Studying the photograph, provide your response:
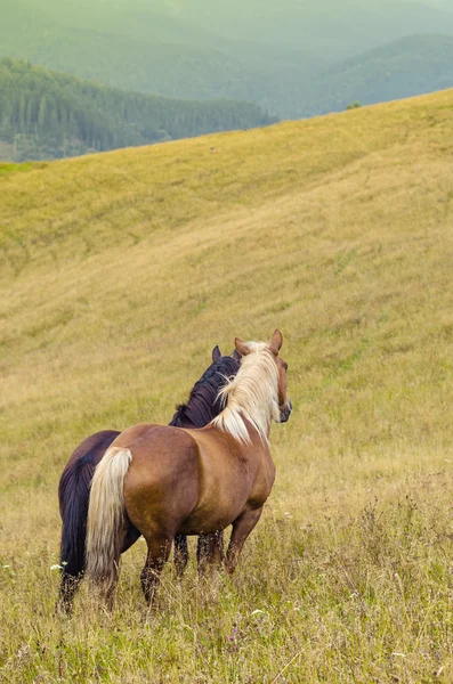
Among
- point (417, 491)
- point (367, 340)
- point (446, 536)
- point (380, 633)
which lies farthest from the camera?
point (367, 340)

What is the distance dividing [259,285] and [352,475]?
134 ft

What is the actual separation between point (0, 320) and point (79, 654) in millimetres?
67649

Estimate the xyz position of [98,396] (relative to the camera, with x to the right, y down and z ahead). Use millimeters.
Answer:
(-4201, 1782, 45719)

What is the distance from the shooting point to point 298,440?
3219 cm

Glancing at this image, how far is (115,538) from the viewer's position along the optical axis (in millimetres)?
12391

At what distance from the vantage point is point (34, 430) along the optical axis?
4241cm

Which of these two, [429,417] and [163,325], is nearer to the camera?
[429,417]

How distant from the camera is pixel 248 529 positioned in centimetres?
1450

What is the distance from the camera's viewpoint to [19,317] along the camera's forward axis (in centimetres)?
7537

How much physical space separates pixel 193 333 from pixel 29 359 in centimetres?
1004

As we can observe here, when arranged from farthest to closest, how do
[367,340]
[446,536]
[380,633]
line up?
[367,340] > [446,536] > [380,633]

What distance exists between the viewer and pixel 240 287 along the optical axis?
65500 mm

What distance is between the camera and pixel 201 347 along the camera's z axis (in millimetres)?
51094

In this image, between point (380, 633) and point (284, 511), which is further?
point (284, 511)

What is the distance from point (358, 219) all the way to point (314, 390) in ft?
126

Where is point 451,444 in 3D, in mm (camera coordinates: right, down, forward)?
(4379, 1989, 27094)

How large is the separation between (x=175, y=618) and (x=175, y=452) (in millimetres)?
2328

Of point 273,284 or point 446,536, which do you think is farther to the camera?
point 273,284

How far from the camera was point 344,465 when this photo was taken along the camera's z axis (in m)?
25.7

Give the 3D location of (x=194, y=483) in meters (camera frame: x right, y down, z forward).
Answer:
(-0.29, 1.29, 12.66)

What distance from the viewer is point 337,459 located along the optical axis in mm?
27125

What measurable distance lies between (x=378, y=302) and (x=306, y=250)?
832 inches
